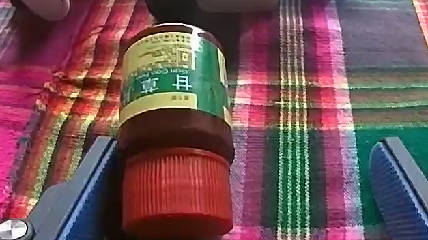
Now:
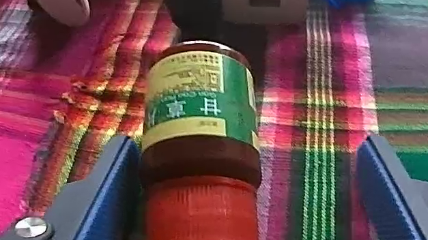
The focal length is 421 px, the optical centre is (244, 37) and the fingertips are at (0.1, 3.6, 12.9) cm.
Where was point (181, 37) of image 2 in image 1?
[156, 22]
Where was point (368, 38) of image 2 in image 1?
[340, 22]
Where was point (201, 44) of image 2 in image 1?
[173, 26]
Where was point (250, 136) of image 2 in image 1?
[221, 111]
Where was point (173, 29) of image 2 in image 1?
[150, 20]
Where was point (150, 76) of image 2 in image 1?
[126, 58]
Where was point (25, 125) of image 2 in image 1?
[8, 115]
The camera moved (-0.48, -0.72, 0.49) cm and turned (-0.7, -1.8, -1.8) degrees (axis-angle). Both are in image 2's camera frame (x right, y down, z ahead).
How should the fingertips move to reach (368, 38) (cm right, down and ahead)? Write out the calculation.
In image 1: (340, 22)
Lens distortion: small
Corrected for the turn = (340, 22) rotated by (0.7, 1.8, 1.8) degrees = (355, 20)
Disparity in y = 20 - 38 = -18 px
Pixels from centre = 20 - 37 = -17 px
Depth = (focal length · move down - pixels from centre · move ahead) / disparity = (421 · (-0.72) - (-17) · 0.49) / (-18) = (-303.12 - (-8.33)) / (-18) = -294.79 / (-18) = 16.4 cm
Right of the camera ≈ 5.0 cm
Down from the camera ≈ 0.1 cm
From the fingertips = (right, down, depth) - fingertips = (5.0, 0.1, 16.4) - (0.1, 3.6, 12.9) = (4.9, -3.5, 3.5) cm
Is that point where the fingertips would close? no
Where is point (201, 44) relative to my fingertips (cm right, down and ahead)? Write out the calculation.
In image 1: (173, 26)
Lens distortion: small
Corrected for the turn = (173, 26) rotated by (0.7, 1.8, 1.8) degrees = (187, 19)
Disparity in y = 19 - 44 = -25 px
Pixels from centre = 19 - 37 = -18 px
Depth = (focal length · move down - pixels from centre · move ahead) / disparity = (421 · (-0.72) - (-18) · 0.49) / (-25) = (-303.12 - (-8.82)) / (-25) = -294.3 / (-25) = 11.8 cm
Right of the camera = (x - centre x) · depth / focal length = (201 - 244) · 11.8 / 421 = -1.2 cm
Down from the camera = (y - centre y) · depth / focal length = (44 - 37) · 11.8 / 421 = 0.2 cm
From the fingertips = (right, down, depth) - fingertips = (-1.2, 0.2, 11.8) - (0.1, 3.6, 12.9) = (-1.3, -3.4, -1.1) cm
Is that point where the fingertips would close? no
